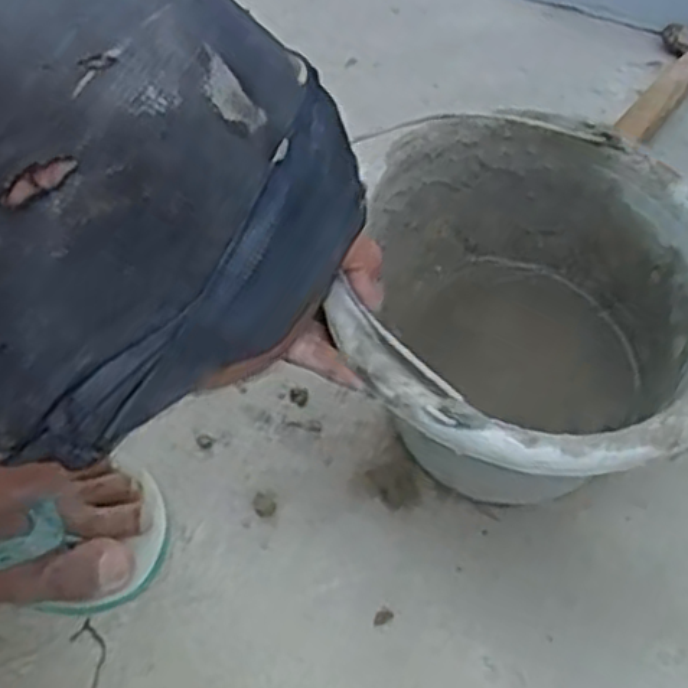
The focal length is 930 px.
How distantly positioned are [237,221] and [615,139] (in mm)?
426

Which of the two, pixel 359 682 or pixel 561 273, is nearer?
pixel 359 682

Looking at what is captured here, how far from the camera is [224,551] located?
61.1 cm

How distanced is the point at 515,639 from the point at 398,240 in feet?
0.867

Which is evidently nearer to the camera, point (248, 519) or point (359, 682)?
point (359, 682)

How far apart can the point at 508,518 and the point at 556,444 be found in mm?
163

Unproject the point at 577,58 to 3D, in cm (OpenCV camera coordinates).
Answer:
(23.9, -29.3, 91.3)

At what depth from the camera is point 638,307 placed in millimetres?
621

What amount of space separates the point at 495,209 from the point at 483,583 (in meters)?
0.257

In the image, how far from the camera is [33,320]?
0.745 feet

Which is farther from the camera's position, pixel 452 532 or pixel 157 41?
pixel 452 532

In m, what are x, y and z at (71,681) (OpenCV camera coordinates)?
(-0.154, 0.191, 0.569)

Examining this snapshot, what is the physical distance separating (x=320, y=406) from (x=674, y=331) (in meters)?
0.252

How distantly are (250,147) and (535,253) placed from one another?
1.499 feet

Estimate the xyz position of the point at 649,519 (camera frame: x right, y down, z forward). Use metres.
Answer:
(0.205, 0.118, 0.614)

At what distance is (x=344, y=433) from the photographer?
2.171 feet

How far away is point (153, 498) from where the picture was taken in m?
0.617

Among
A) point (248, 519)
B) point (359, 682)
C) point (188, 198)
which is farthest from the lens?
point (248, 519)

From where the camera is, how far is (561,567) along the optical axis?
595mm

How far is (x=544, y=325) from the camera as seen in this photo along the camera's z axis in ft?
2.132

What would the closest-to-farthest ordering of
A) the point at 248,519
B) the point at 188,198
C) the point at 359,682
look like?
the point at 188,198, the point at 359,682, the point at 248,519

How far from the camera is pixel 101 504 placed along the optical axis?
1.986 feet

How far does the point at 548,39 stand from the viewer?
0.938 metres
